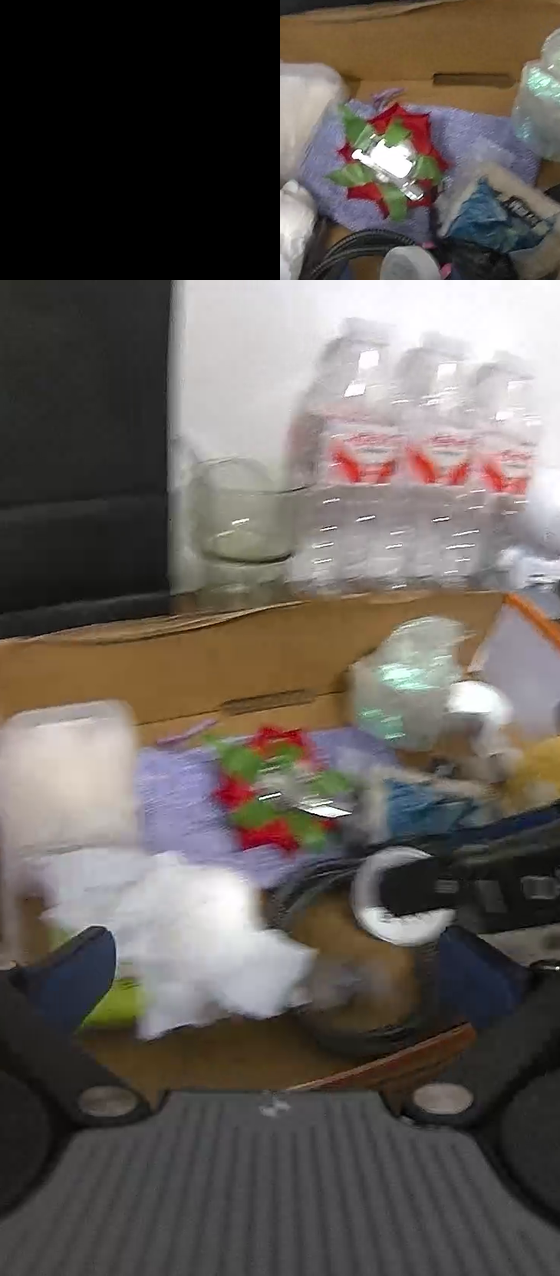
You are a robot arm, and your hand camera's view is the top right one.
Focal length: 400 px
What's the straight distance from pixel [363, 233] over to pixel [388, 39], in inches?
5.1

I'd like to know how much farther pixel [339, 98] is than pixel [293, 231] from where the camera is. Use inches.
2.8

is the camera less than 4 in away from pixel [363, 233]
No.

How far is pixel [447, 184] from me, looking through this camera, in inches?
8.5

Could you work out the distance between pixel [339, 98] and pixel [447, 184], in inches?
4.1

If I'm looking through this camera, how far away is pixel [388, 39], in inches?
10.4

Measure pixel [304, 29] to pixel [293, 231], straight line. Use inches.
5.9

Would you say pixel [475, 103] lies more than 6 in from where the camera is?
Yes.

